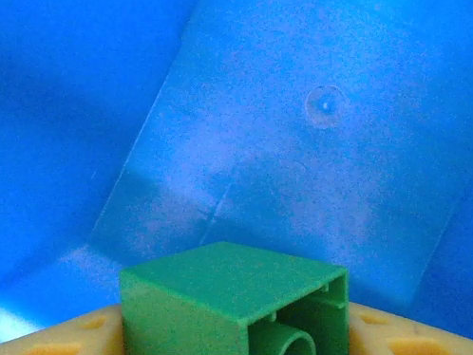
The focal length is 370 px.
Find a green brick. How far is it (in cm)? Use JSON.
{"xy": [235, 327], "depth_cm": 6.1}
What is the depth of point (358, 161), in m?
0.145
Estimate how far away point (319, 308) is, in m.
0.082
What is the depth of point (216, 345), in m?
0.064
